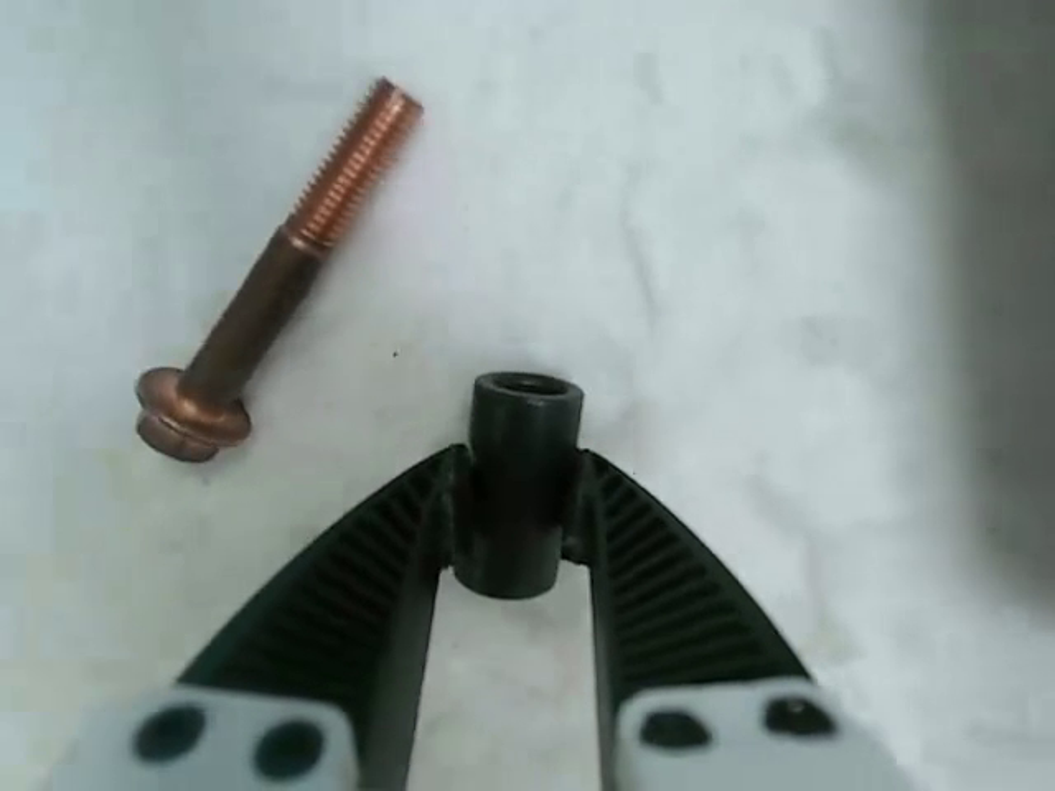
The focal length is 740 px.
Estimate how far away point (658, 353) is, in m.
0.108
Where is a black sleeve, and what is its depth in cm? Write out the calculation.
Location: (523, 478)
Edges: (501, 599), (533, 374)
Size in the image = √((533 − 501)² + (599 − 374)²) = 227 px
True size ≈ 3.7 cm
Depth = focal length × true size ÷ size in the image = 740 × 3.7 ÷ 227 = 12.1 cm
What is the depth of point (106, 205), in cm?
13.2
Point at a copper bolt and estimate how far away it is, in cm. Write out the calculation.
Location: (277, 280)
Edges: (159, 450), (411, 131)
Size in the image = √((411 − 159)² + (450 − 131)²) = 407 px
True size ≈ 6.4 cm
Depth = focal length × true size ÷ size in the image = 740 × 6.4 ÷ 407 = 11.6 cm
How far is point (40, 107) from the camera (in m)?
0.133
